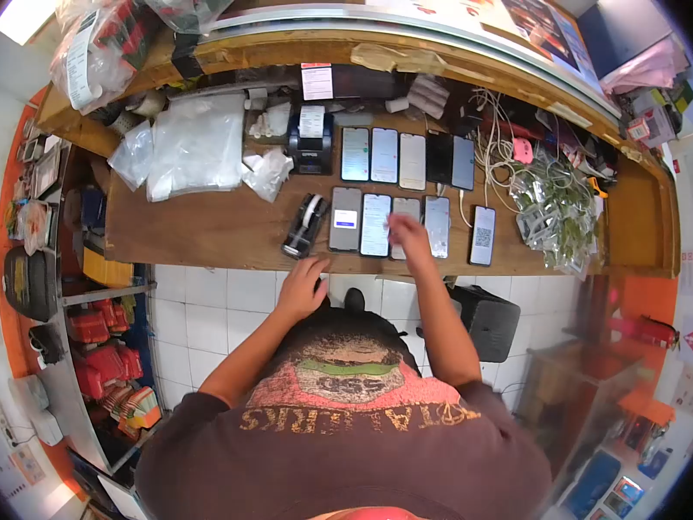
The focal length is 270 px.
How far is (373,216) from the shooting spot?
0.682 m

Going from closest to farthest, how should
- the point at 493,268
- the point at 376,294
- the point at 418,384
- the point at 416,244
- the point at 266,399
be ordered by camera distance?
the point at 266,399 < the point at 418,384 < the point at 416,244 < the point at 493,268 < the point at 376,294

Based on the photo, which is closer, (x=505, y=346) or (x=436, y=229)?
(x=436, y=229)

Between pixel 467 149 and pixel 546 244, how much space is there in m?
0.425

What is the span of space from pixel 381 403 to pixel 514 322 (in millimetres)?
1044

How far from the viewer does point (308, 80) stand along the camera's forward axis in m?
0.568

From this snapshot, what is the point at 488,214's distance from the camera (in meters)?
0.694

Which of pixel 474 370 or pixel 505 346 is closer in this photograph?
pixel 474 370

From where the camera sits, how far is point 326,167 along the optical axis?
2.177ft

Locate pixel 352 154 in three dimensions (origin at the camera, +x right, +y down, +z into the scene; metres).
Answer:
(0.019, -0.282, 0.675)

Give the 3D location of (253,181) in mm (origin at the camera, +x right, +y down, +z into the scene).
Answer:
(-251, -213, 672)

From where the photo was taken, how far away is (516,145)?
69.0 centimetres

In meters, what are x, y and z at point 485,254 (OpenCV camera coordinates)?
(0.401, -0.015, 0.698)

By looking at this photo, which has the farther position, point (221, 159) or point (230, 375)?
point (221, 159)

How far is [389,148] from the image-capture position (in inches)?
26.71

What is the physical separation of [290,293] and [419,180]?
451mm

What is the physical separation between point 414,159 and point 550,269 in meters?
0.625

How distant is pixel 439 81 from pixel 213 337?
174.1 centimetres

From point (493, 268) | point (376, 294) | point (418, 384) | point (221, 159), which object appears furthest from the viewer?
point (376, 294)

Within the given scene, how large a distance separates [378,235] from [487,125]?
491 mm

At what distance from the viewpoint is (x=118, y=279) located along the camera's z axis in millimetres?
1170

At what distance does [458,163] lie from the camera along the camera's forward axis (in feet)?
2.254

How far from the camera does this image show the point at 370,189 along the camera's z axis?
682mm
